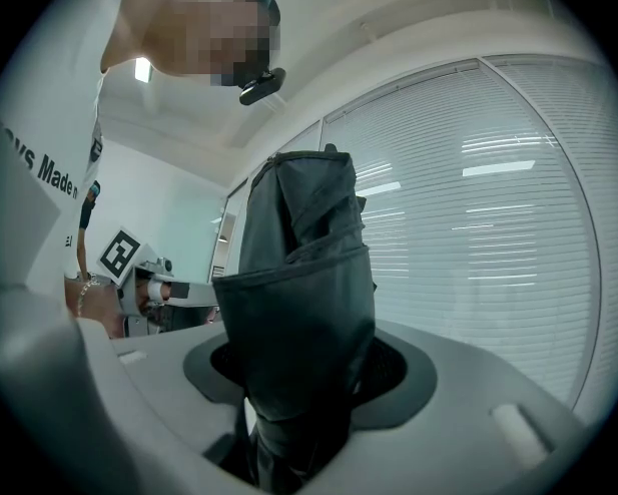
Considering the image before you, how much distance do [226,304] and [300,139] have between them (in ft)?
4.526

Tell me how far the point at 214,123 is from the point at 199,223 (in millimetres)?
1836

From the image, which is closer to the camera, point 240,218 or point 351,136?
point 351,136

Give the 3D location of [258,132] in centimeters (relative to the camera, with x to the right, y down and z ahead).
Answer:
(-88.6, -200.0, 219.9)

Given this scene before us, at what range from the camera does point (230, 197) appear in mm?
2372

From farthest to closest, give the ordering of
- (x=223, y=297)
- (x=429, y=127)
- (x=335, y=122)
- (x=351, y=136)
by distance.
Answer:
(x=335, y=122), (x=351, y=136), (x=429, y=127), (x=223, y=297)

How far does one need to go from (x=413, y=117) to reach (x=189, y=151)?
3152 millimetres

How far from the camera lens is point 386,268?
472 mm

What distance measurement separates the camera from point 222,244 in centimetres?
247.1

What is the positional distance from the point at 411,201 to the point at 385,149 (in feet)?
1.005

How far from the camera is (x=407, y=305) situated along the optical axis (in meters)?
0.396

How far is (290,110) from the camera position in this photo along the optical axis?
148.9cm

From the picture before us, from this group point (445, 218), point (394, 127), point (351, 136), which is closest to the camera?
point (445, 218)

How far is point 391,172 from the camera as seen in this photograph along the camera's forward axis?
1.743ft

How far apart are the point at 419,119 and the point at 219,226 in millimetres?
2762

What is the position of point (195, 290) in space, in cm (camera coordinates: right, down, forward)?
(-12.4, 4.7, 14.1)

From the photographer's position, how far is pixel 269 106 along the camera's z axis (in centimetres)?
157.8

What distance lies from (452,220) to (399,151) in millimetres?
372

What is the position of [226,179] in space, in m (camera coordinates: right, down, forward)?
(-1.497, -1.221, 2.426)

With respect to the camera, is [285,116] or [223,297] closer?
[223,297]

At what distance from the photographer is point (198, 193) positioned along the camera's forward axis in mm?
2112

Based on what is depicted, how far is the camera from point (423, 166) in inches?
17.39
